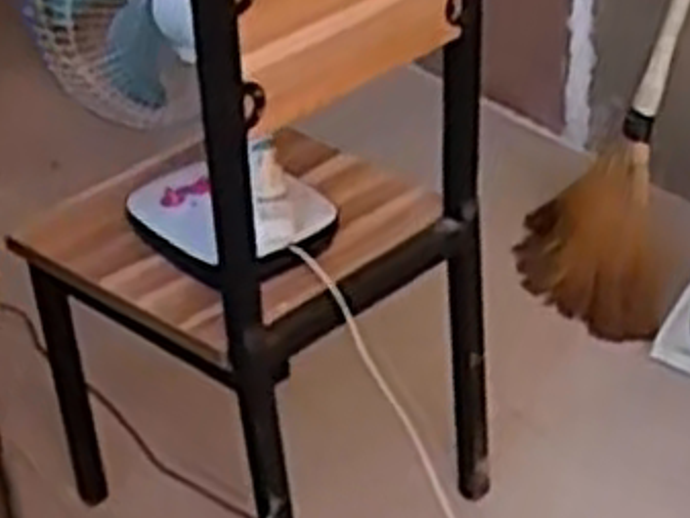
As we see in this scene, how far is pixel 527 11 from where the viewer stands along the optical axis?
92.73 inches

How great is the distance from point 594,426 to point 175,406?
1.841ft

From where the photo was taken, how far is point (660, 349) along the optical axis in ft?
6.588

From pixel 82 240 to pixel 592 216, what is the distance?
0.877 m

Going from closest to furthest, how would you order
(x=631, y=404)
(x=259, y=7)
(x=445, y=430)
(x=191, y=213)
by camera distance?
1. (x=259, y=7)
2. (x=191, y=213)
3. (x=445, y=430)
4. (x=631, y=404)

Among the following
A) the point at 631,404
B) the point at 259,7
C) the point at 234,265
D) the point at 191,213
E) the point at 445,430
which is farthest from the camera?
the point at 631,404

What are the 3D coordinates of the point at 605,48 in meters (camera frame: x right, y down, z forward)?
(0.427, -0.347, 2.343)

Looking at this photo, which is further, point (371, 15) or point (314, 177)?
point (314, 177)

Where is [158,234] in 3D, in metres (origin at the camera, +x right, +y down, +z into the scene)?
(-0.206, -0.027, 1.547)

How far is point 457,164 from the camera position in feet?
5.076

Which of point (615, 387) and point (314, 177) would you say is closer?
point (314, 177)

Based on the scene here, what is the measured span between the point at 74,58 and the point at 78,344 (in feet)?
1.391

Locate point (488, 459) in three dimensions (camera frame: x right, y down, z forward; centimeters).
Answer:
(18.3, 25.7, 180.7)

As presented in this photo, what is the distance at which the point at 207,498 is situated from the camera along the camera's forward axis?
1731 millimetres

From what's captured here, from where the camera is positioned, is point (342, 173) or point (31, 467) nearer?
point (342, 173)

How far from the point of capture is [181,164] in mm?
1578

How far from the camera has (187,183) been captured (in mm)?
1555

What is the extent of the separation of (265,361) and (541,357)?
0.717 m

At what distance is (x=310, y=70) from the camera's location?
4.257 feet

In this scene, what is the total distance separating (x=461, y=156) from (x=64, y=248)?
0.452m

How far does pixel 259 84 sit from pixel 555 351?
909 millimetres

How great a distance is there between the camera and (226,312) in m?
1.381

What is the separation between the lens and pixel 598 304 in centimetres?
205.9
